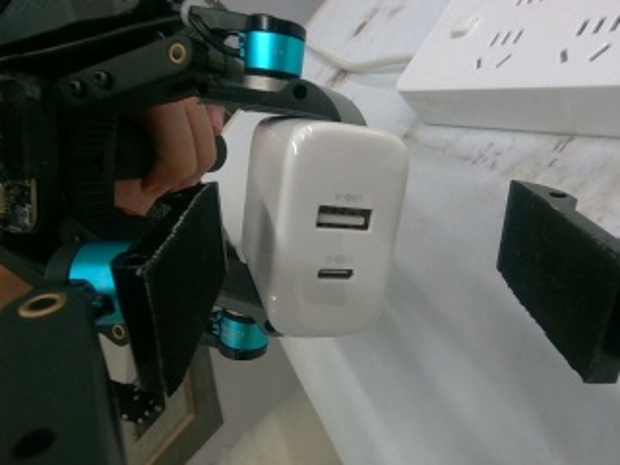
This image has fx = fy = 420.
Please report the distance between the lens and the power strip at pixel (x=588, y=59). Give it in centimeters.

15.3 centimeters

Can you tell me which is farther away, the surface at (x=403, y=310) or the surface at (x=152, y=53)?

The surface at (x=403, y=310)

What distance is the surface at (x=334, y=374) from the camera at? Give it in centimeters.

20.3 centimeters

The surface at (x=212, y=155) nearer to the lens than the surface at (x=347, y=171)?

No

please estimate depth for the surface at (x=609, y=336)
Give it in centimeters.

7.1 centimeters

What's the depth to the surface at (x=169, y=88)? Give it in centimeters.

11.8 centimeters

